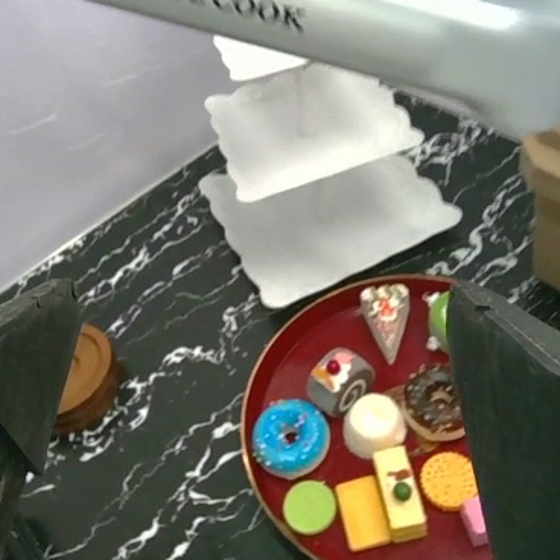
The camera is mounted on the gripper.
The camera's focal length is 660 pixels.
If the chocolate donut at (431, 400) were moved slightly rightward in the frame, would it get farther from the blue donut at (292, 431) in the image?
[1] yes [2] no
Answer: 1
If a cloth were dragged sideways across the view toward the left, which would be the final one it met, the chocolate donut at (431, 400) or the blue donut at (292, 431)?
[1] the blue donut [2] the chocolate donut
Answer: 1
